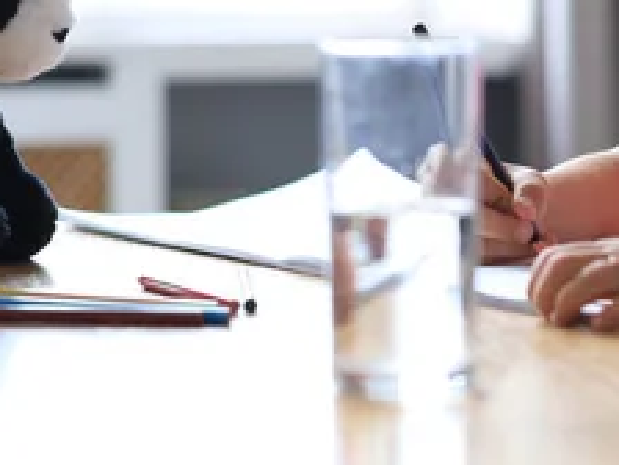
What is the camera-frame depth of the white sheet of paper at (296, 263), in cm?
122.6
